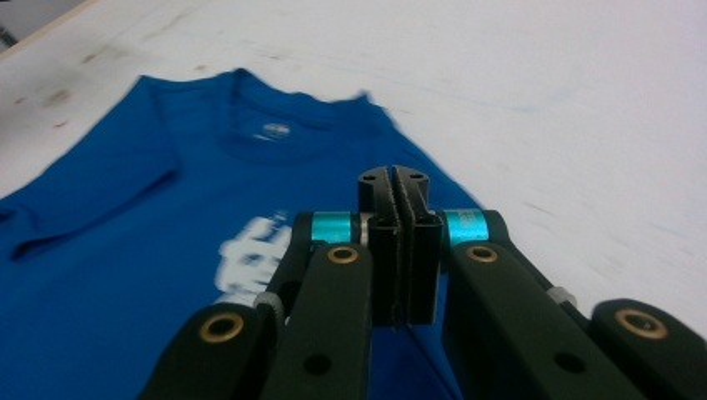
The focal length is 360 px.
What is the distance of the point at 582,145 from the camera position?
7.90 inches

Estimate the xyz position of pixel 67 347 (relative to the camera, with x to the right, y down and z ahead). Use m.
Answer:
(-0.154, 0.080, 0.194)

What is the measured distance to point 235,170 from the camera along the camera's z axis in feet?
0.80

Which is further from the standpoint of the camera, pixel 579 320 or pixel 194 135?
pixel 194 135

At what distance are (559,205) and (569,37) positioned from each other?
146mm

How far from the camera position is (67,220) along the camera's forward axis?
0.25m

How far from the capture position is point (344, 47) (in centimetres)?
30.6

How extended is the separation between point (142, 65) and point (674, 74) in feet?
1.44

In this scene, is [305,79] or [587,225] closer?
[587,225]

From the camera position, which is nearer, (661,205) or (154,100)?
(661,205)

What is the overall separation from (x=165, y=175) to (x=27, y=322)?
0.12 meters

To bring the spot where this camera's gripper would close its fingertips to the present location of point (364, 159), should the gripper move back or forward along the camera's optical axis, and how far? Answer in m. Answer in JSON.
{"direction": "forward", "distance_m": 0.108}

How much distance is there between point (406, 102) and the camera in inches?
9.88

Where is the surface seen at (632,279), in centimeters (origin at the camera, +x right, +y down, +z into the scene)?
(12.2, 3.5, 15.6)

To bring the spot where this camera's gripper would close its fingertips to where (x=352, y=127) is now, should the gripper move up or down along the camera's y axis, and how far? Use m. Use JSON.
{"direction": "up", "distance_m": 0.052}

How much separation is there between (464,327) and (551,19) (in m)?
0.29

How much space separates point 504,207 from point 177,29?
394mm

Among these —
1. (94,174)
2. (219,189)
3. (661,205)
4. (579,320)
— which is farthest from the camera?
(94,174)

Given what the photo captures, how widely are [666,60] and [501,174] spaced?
0.14 metres

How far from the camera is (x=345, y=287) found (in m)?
0.07

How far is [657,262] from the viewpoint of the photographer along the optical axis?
15.8 centimetres

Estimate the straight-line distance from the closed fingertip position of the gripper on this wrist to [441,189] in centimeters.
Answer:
9.2

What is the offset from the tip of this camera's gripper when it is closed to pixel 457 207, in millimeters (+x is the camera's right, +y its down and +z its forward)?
(45, -2, 73)

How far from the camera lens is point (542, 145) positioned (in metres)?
0.21

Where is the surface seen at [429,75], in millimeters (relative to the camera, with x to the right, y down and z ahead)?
(55, -89, 262)

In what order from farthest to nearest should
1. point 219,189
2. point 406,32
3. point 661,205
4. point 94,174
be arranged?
point 406,32
point 94,174
point 219,189
point 661,205

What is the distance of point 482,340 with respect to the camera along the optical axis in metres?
0.06
